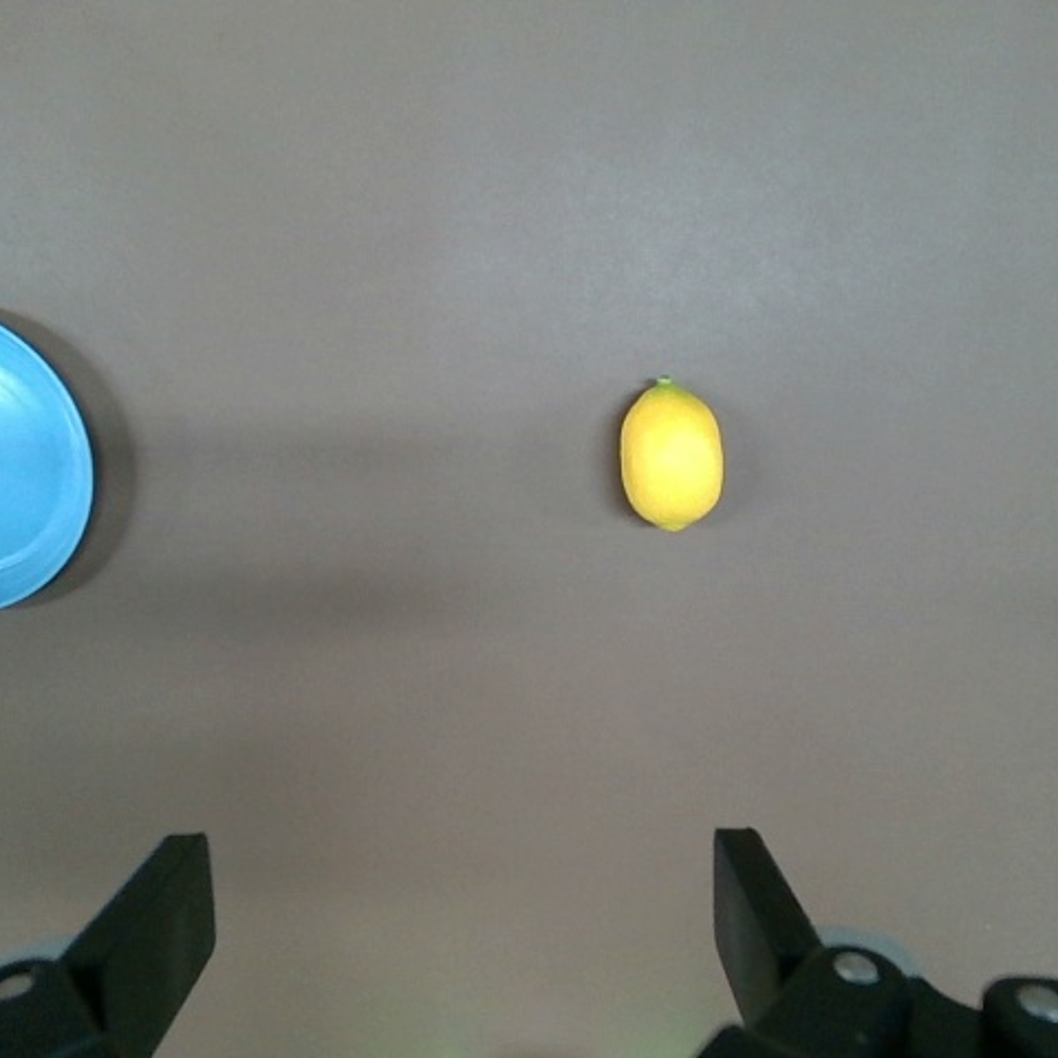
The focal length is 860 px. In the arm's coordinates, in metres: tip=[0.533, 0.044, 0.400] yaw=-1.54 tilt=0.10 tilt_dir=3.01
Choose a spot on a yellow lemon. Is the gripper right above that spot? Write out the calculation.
Yellow lemon: at (673, 455)
Going straight down, the gripper lands at: (508, 492)
Error right in the picture ≈ 0.098 m
Error up in the picture ≈ 0.030 m
Picture right, in the arm's axes = (cos(yaw), sin(yaw)) = (cos(-1.54), sin(-1.54)) = (0.031, -1.000)
Picture up, in the arm's axes = (-sin(yaw), cos(yaw)) = (1.000, 0.031)
Move = error right × picture right + error up × picture up = 0.098 × (0.031, -1.000) + 0.030 × (1.000, 0.031) = (0.033, -0.097) m
New position = tip + move = (0.533, 0.044) + (0.033, -0.097) = (0.566, -0.053) m
Distance to move = √(0.033² + (-0.097)²) = 0.102 m
Lined up (within 0.02 m)? 0.102 ≥ 0.02, so no
